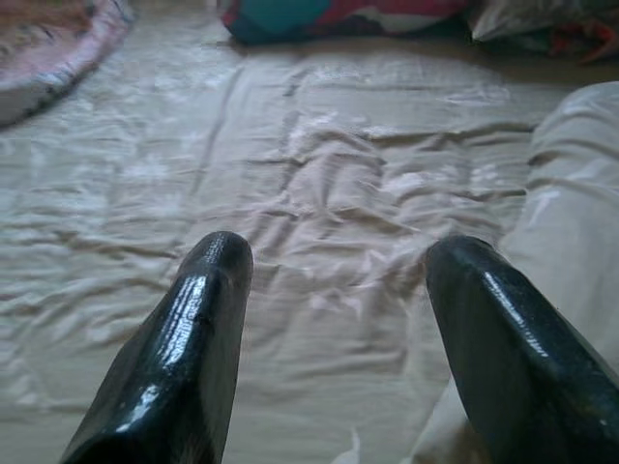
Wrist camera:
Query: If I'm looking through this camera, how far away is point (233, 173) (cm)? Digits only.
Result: 63.0
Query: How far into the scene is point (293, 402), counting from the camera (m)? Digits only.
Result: 0.368
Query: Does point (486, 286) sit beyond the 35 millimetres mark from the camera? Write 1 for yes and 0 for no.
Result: 1
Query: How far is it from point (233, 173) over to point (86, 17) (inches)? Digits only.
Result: 32.5
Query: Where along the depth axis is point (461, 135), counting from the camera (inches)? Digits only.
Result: 26.9
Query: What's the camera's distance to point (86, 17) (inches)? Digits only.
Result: 41.5
